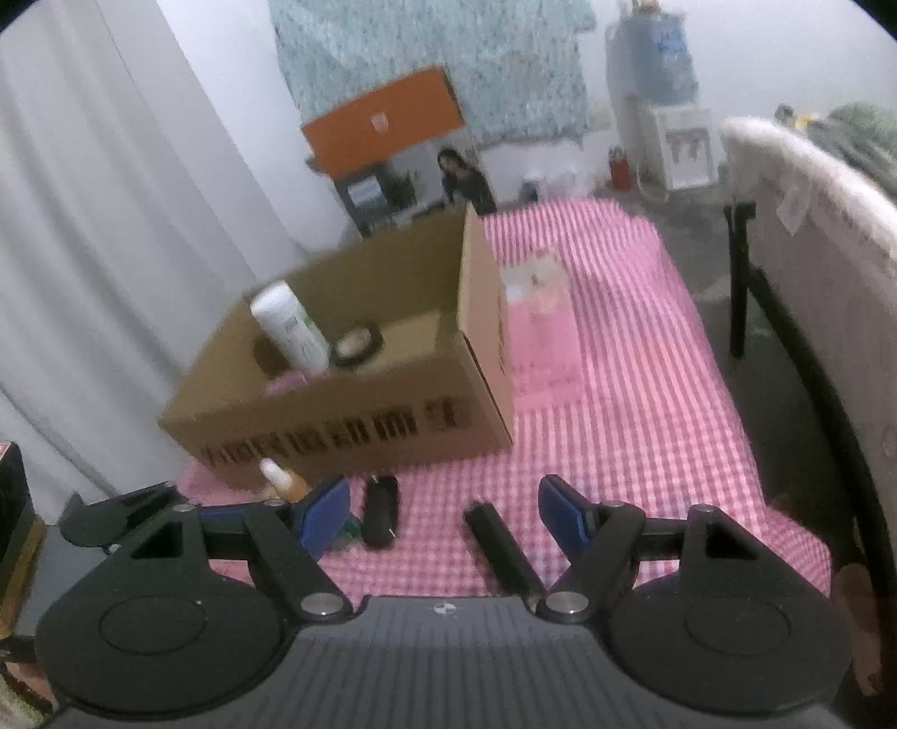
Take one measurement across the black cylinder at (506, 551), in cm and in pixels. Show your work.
True size ≈ 2.2 cm
Edge pixels: (487, 564), (518, 544)
Apparent size = √((518 - 487)² + (564 - 544)²) = 37 px
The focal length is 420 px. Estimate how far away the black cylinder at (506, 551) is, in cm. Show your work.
Depth = focal length · true size / apparent size = 420 · 2.2 / 37 = 25.0 cm
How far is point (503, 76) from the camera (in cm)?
135.7
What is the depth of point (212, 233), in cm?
132.1
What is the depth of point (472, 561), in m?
0.253
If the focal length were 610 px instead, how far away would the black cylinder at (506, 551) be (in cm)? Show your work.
Depth = focal length · true size / apparent size = 610 · 2.2 / 37 = 36.3 cm
